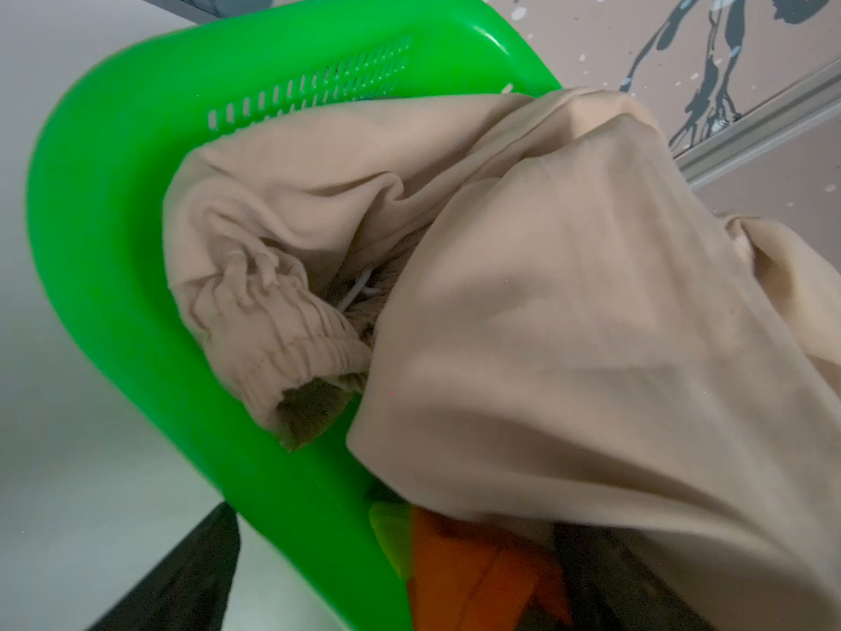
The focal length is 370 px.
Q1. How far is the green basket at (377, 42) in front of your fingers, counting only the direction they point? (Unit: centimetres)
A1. 15.0 centimetres

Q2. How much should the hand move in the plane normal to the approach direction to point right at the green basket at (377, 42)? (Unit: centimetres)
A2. 0.6 centimetres left, then 11.4 centimetres up

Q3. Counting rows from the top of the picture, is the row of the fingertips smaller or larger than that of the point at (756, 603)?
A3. smaller

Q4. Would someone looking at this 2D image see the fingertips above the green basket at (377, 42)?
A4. no

